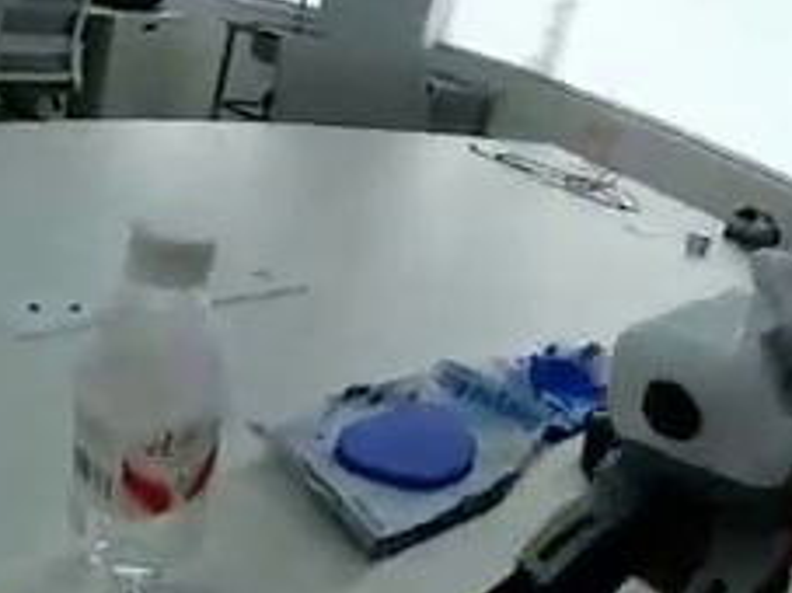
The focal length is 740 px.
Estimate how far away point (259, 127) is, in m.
1.300
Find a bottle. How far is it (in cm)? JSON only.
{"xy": [148, 381], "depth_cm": 26.2}
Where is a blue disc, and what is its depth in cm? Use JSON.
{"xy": [420, 444], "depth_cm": 47.4}
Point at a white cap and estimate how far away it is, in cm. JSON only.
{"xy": [162, 259], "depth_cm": 25.1}
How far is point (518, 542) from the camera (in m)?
0.423
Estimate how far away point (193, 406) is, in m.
0.273
